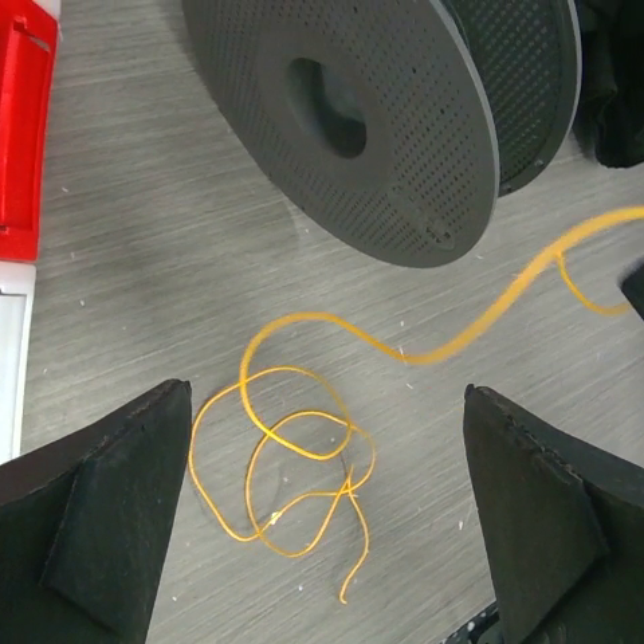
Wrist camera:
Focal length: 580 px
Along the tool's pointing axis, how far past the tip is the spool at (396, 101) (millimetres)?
Around 143 millimetres

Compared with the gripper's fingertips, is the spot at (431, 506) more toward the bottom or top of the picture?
Bottom

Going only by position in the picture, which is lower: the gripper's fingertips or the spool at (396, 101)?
The gripper's fingertips

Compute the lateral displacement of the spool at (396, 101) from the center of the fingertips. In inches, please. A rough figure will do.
Right 1 inch

